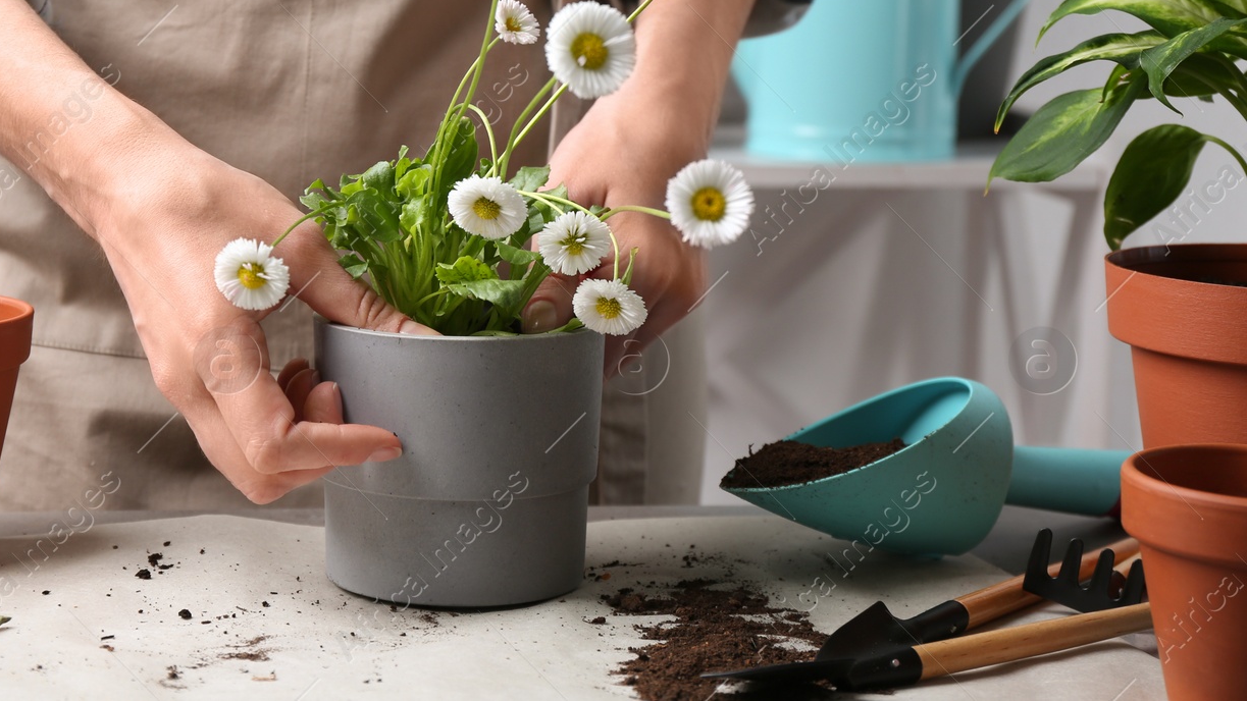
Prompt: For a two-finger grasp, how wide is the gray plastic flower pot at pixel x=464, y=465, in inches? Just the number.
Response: 5.0

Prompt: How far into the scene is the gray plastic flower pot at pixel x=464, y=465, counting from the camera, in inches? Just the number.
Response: 35.9

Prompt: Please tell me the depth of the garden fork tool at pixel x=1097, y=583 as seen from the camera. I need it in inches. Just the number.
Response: 36.7

